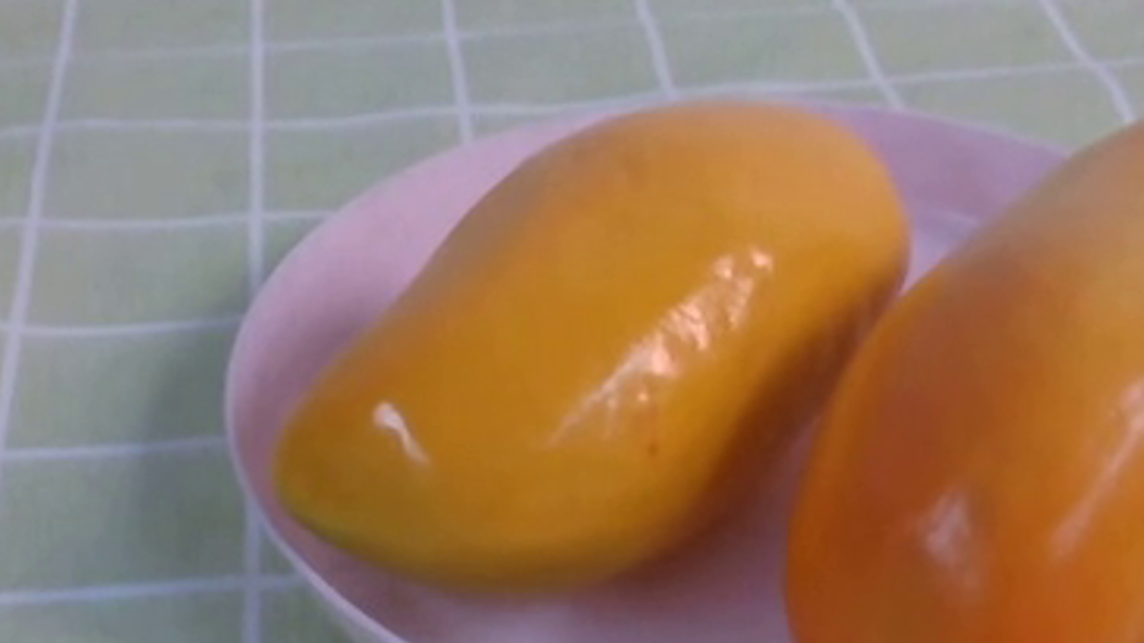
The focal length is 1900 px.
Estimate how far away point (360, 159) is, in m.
0.41
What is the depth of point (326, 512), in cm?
28.1
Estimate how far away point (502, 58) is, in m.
0.44
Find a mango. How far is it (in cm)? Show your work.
Pixel: (631, 323)
Edge pixels: (460, 219), (751, 490)
Size in the image = sqrt((751 - 460)**2 + (490 - 219)**2) = 398 px
Real size ~ 6.3 cm
Distance from the camera = focal length * real size / size in the image = 1900 * 6.3 / 398 = 30.1 cm
